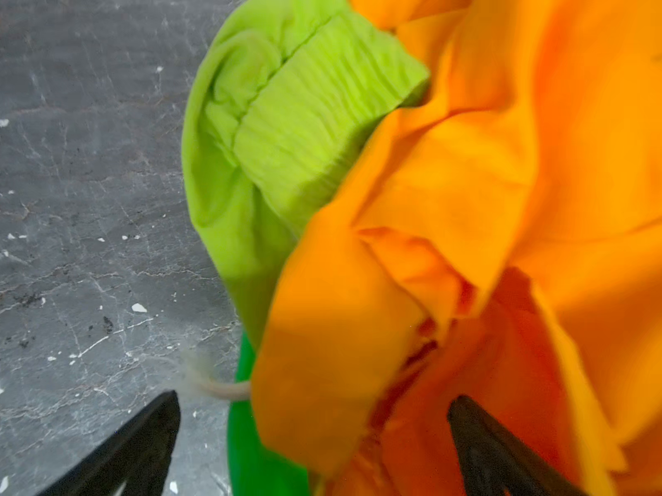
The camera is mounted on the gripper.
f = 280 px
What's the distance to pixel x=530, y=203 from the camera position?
~10.9cm
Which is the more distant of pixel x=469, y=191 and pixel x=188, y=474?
pixel x=188, y=474
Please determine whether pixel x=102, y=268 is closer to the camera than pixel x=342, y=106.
nope
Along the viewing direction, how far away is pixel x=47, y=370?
~15.5cm
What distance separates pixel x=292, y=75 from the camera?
~10.0cm
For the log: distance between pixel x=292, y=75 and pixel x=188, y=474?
~21.7cm
